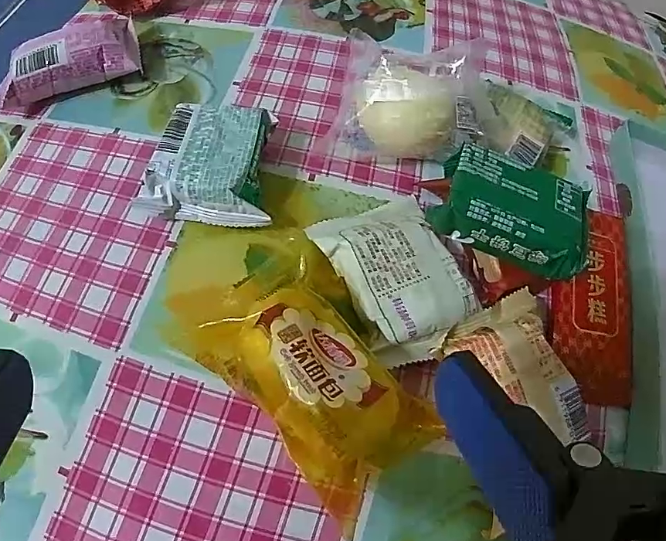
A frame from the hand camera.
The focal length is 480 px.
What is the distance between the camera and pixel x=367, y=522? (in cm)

18.0 cm

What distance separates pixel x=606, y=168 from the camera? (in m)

0.292 m

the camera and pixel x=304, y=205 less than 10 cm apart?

Nope

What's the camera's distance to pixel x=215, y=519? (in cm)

17.3 cm

